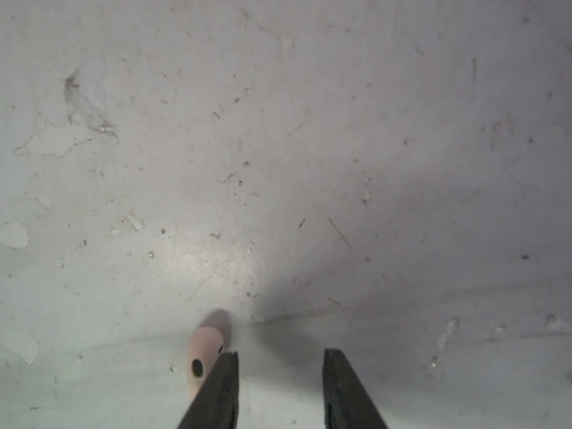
depth at the pale pinkish earbud (mm): 107
the pale pinkish earbud left/right of gripper: left
